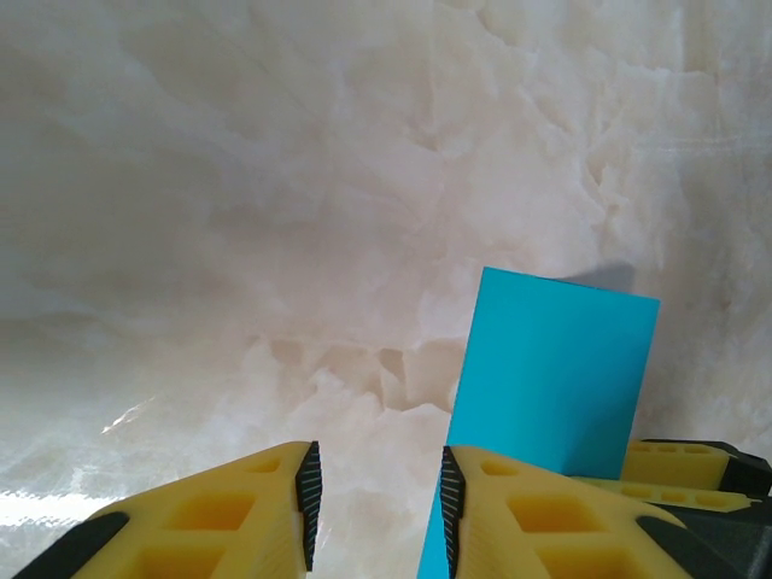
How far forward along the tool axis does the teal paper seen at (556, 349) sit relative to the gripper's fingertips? 9.1 cm
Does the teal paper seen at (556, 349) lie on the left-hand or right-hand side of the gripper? right
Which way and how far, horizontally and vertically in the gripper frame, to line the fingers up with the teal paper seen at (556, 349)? 7.0 cm to the right, 3.1 cm down
